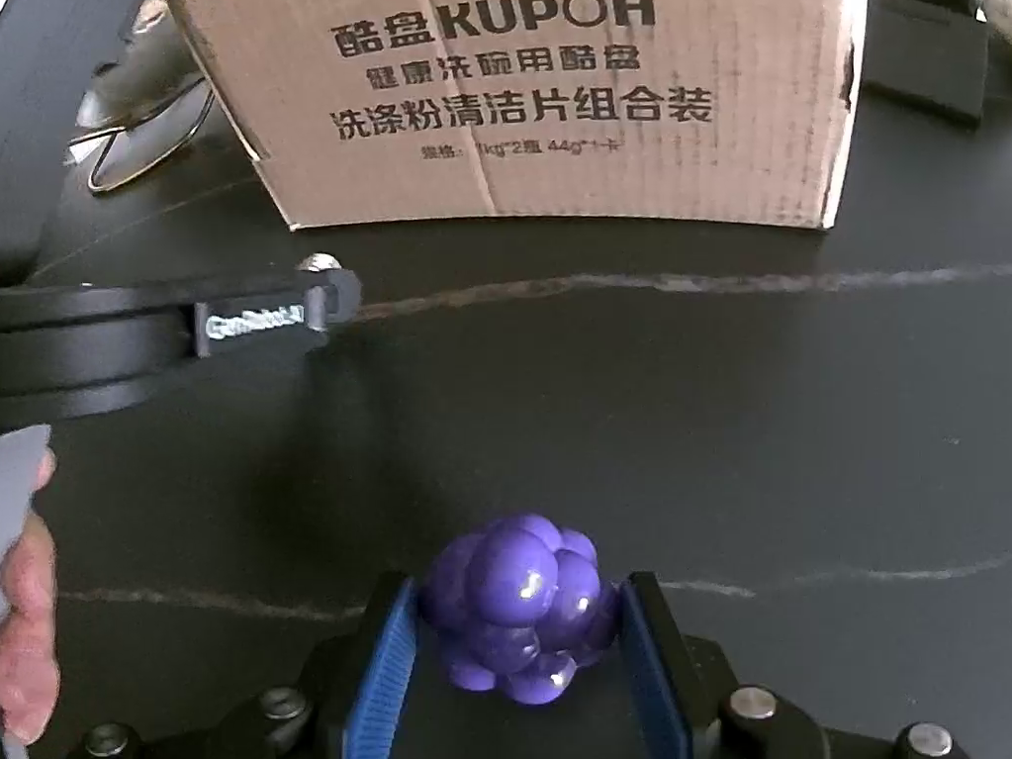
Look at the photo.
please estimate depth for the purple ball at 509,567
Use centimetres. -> 9.8 cm
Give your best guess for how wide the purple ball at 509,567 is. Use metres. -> 0.015 m
